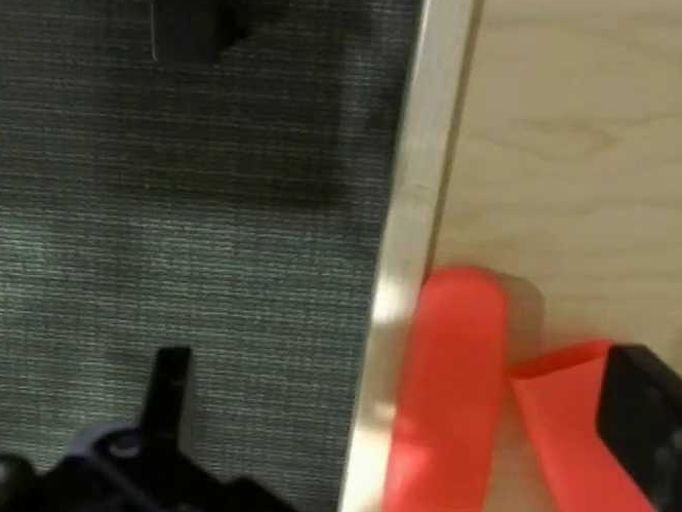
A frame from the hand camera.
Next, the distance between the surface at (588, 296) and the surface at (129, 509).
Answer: Roughly 24.9 cm
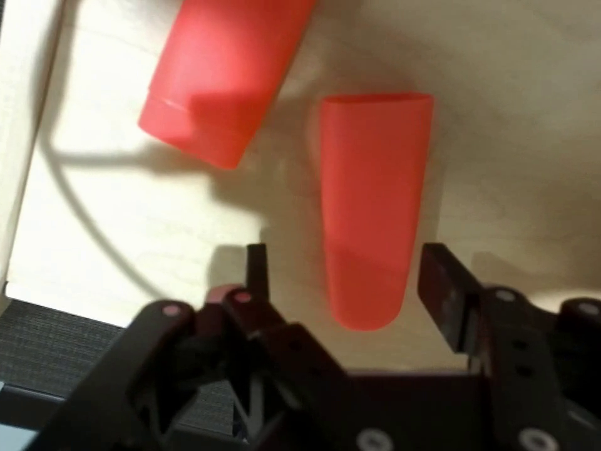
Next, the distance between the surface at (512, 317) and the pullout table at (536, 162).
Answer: Roughly 11.2 cm
